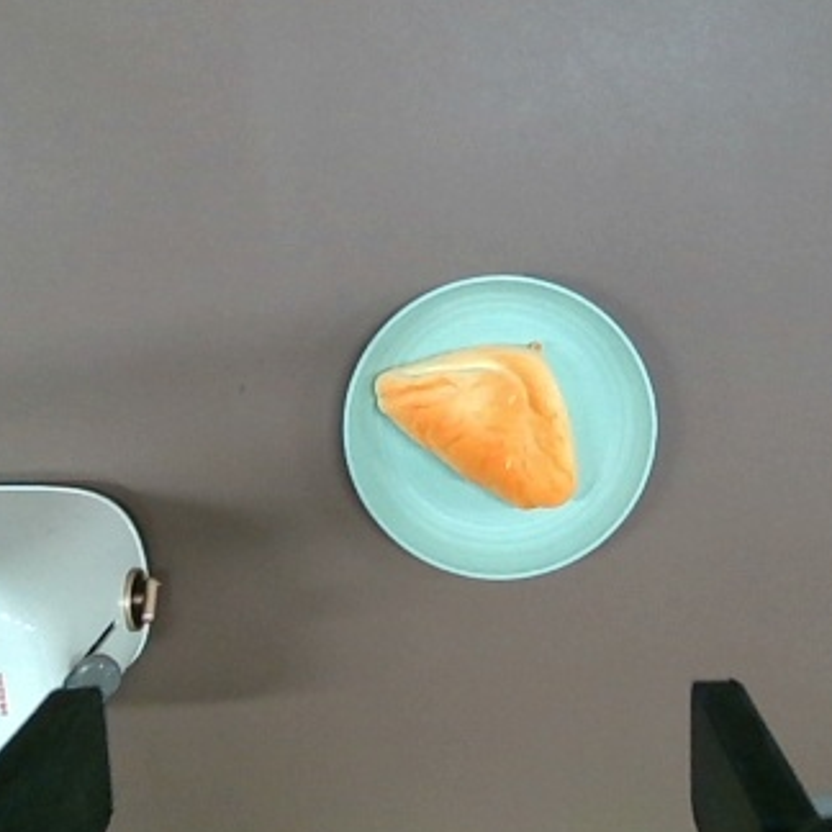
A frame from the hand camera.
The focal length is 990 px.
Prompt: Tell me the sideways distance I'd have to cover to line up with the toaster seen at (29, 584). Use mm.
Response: 229 mm to the left

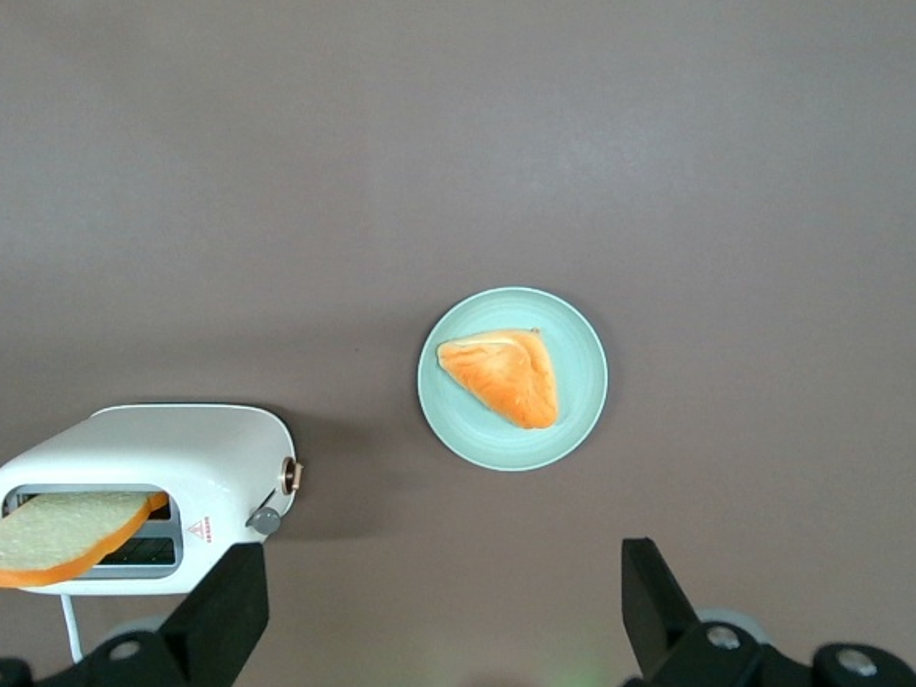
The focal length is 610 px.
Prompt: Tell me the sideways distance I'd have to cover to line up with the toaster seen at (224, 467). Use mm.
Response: 222 mm to the left

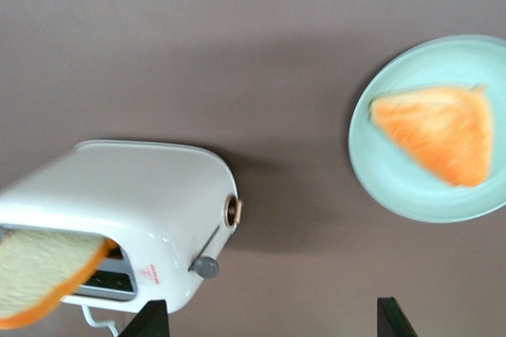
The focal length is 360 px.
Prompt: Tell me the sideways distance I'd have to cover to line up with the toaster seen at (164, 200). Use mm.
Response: 120 mm to the left

